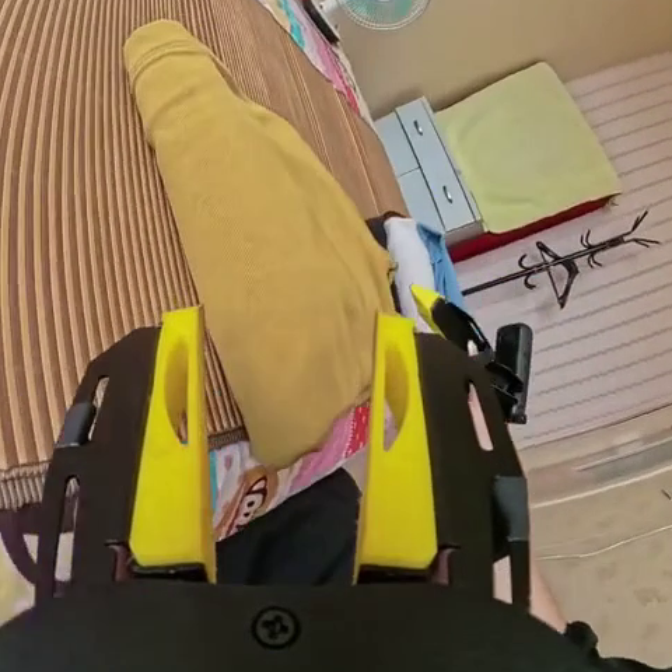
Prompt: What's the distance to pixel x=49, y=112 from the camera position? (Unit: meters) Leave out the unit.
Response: 0.181

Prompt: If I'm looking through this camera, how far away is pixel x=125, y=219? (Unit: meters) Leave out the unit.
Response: 0.226

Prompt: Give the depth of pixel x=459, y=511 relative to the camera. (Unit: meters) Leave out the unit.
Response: 0.072

